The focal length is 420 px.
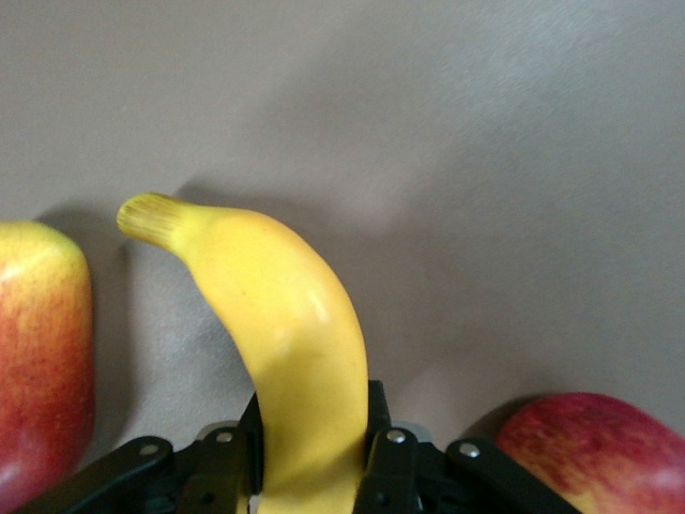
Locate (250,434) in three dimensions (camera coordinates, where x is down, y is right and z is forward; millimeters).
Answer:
(52, -28, 123)

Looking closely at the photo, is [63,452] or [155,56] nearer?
[63,452]

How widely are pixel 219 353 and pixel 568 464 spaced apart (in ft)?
0.444

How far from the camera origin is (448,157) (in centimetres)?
16.9

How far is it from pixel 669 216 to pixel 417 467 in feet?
0.493

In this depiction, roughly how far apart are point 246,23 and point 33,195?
112 mm

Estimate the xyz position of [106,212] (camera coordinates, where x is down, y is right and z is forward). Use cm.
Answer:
(-2.0, -9.9, 17.1)

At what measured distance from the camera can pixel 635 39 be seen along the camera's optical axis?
164 mm

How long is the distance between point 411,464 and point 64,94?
187 mm

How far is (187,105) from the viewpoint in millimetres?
167

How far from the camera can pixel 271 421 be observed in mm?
128

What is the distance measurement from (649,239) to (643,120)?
4.9cm

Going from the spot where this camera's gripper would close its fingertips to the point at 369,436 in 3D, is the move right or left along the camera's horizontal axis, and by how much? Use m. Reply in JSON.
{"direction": "right", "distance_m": 0.018}

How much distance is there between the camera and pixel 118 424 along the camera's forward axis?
0.181m

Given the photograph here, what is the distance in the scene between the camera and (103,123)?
16.7 cm

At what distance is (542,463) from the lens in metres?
0.137

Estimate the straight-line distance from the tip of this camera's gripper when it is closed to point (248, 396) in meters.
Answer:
0.035

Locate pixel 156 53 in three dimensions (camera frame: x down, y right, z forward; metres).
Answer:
(-0.084, -0.076, 0.165)

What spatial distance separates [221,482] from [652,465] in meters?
0.124

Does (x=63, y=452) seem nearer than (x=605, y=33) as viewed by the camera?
Yes

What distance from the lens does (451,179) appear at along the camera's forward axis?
0.557 feet

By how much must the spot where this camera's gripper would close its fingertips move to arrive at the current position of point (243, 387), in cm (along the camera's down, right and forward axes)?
(-0.8, -3.4, 1.5)

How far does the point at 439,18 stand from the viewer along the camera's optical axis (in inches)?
6.44
